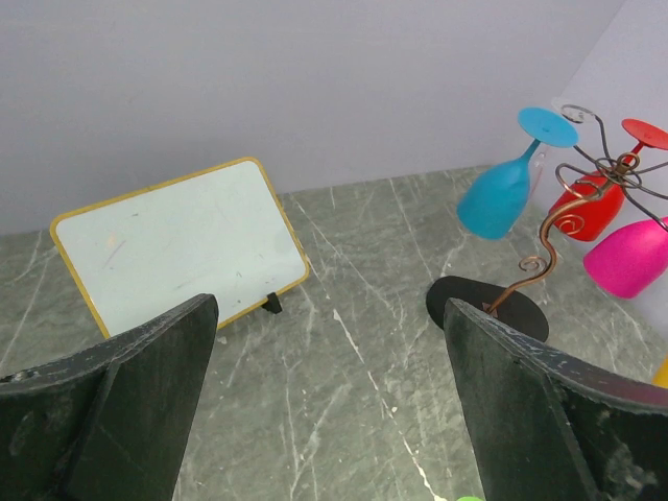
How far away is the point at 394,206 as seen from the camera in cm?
85.4

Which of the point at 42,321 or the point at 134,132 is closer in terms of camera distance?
the point at 42,321

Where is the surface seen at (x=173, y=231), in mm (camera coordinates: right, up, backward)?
(-214, 30, -549)

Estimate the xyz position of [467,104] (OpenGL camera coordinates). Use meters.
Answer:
(0.276, 0.305, -0.835)

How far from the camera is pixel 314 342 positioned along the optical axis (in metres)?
0.61

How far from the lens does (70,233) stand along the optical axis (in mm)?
482

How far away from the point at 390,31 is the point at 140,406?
672 mm

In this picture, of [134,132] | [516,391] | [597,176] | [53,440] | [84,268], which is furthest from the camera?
[134,132]

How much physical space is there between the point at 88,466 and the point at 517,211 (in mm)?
567

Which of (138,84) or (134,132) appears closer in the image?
(138,84)

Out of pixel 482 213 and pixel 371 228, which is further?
pixel 371 228

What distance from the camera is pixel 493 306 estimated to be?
689mm

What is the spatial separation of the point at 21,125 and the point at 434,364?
652 mm

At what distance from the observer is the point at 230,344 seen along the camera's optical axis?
57.5cm

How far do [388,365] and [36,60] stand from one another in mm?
592

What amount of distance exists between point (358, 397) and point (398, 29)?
556 mm

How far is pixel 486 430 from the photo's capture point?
0.355ft

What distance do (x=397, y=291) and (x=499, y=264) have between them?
24.8cm

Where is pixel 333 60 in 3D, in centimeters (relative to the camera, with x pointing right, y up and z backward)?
(0.1, 29.8, -62.7)

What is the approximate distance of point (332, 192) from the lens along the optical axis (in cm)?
83.9

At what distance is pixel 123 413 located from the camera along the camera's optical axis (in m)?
0.09

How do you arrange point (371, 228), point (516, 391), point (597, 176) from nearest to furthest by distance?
point (516, 391)
point (597, 176)
point (371, 228)

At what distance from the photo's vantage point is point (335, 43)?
0.61 meters
